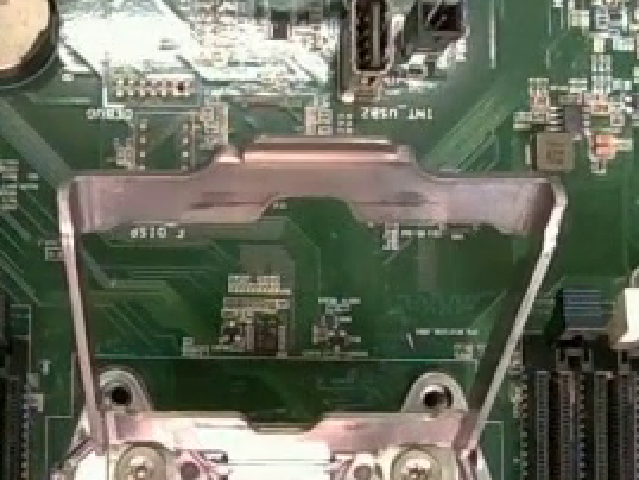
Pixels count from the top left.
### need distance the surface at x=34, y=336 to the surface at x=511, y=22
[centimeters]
10.3

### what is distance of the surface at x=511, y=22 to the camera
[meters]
0.178

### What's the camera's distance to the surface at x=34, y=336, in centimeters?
16.0

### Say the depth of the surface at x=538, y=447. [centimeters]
16.6

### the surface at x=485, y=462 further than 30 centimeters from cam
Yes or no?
no

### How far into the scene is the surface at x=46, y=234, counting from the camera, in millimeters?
163

